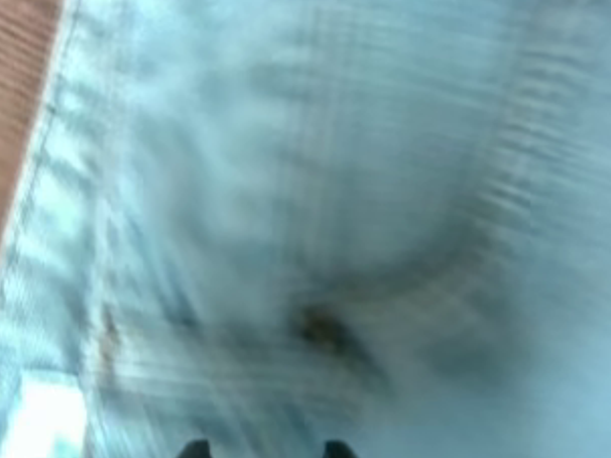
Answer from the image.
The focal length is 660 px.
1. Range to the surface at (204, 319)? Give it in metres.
0.140 m.
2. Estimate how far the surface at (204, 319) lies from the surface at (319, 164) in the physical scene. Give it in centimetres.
4.2 cm.
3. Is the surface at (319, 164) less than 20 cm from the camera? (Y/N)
Y.
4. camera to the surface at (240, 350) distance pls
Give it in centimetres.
14.4 cm.
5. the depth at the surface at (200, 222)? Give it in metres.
0.136 m.
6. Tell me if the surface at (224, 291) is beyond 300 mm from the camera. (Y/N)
N.
